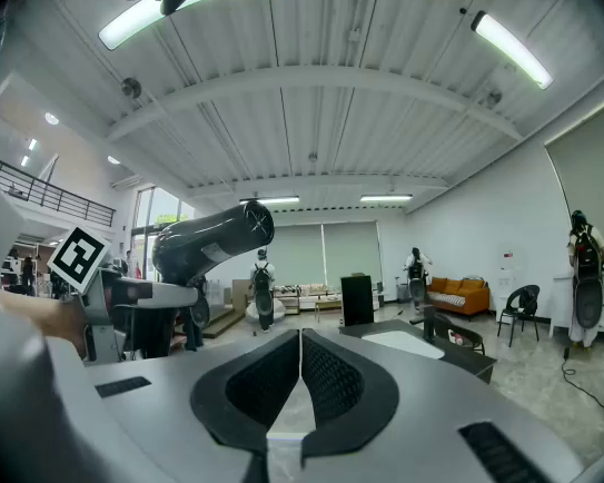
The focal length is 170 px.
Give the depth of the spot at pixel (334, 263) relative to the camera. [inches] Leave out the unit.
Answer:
194.1
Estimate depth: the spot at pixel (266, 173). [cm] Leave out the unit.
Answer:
288.9
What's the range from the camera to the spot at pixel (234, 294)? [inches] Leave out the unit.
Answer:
181.7
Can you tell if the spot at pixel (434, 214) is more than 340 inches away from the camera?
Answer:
no
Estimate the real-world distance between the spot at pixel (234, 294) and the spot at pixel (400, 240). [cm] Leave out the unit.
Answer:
525.8
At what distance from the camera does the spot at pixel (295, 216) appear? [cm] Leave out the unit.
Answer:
498.9
